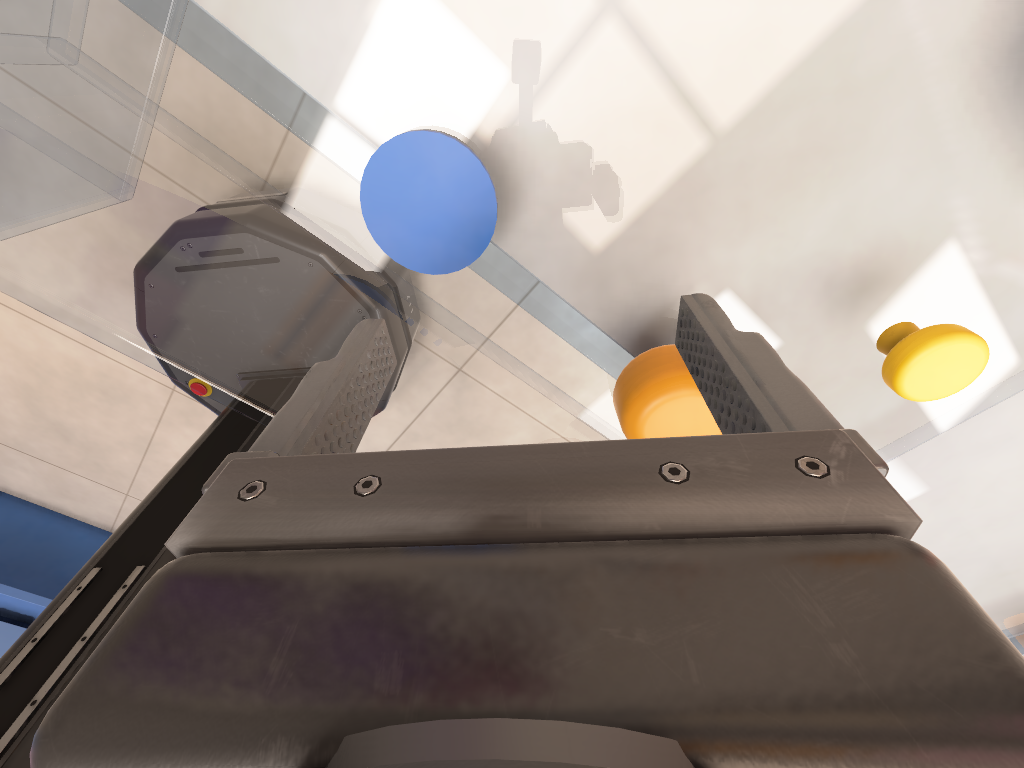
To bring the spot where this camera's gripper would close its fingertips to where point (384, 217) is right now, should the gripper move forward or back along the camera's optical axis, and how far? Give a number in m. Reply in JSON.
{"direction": "forward", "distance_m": 0.053}

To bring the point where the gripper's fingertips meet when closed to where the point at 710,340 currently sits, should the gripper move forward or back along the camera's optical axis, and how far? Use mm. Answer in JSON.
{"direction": "back", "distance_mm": 36}

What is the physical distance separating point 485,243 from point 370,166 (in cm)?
6.2

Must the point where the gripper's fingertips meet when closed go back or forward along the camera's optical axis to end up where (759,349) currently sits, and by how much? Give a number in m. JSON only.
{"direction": "back", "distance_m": 0.044}

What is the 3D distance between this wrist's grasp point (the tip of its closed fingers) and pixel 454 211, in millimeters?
88

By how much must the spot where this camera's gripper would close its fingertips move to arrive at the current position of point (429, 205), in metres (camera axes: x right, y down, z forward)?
(-0.046, -0.066, 0.049)

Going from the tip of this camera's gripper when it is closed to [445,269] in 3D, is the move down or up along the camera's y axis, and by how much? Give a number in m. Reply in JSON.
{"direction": "up", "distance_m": 0.040}

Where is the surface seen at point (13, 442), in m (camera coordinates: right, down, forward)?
(-1.616, 0.190, 1.426)

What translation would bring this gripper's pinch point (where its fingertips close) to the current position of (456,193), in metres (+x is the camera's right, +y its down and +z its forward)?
(-0.033, -0.070, 0.045)

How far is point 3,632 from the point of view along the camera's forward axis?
1.308 m

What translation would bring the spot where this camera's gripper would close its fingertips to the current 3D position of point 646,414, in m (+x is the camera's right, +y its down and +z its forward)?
(0.065, 0.036, 0.074)

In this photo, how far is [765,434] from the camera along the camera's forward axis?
7.5cm

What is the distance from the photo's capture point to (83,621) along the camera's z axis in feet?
1.647

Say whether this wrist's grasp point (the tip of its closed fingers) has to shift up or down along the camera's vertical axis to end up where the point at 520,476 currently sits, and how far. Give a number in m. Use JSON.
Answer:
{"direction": "down", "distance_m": 0.035}

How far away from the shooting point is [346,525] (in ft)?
0.223

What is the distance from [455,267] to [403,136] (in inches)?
2.46

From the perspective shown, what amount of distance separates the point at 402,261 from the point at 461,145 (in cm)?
6.3

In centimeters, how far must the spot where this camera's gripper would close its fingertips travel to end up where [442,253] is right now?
8.9

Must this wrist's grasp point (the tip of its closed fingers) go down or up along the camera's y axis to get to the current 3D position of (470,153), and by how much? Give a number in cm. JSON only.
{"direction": "up", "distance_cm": 8.4}

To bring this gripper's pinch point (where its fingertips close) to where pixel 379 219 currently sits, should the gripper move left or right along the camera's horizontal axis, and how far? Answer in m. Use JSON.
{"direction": "left", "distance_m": 0.072}
